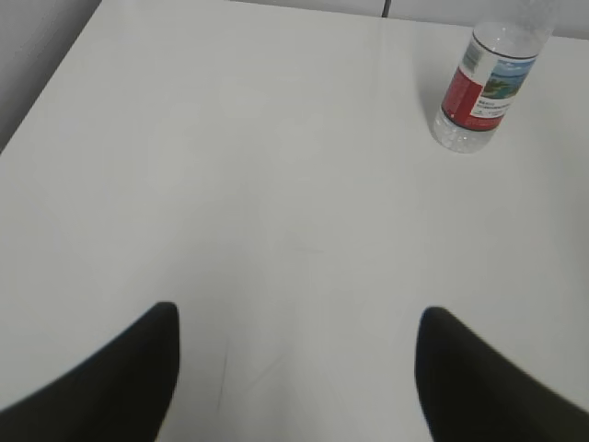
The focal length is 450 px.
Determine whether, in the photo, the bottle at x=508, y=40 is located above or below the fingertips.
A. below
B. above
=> B
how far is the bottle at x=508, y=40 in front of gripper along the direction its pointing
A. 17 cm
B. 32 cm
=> B
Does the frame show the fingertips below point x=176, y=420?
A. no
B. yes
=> A
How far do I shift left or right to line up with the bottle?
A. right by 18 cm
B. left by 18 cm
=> A
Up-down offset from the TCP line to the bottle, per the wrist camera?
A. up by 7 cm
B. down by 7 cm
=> A
